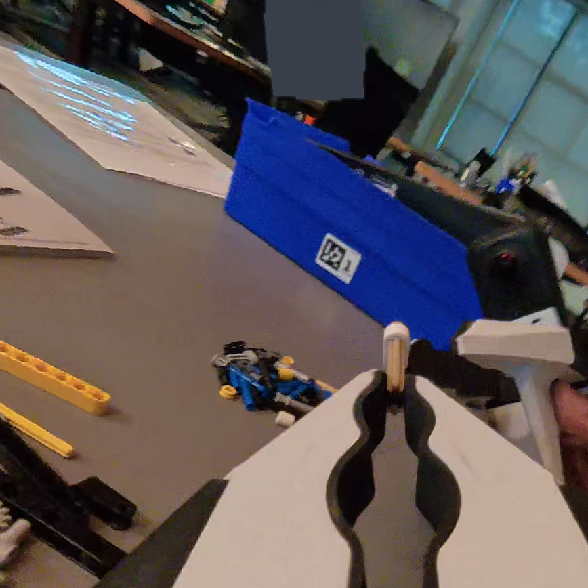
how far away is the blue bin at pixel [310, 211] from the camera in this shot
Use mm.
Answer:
544
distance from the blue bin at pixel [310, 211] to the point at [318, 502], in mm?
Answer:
470
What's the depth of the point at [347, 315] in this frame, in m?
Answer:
0.504
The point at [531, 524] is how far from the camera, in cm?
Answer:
7.4
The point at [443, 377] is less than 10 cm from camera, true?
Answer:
No
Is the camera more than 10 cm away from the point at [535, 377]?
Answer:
Yes
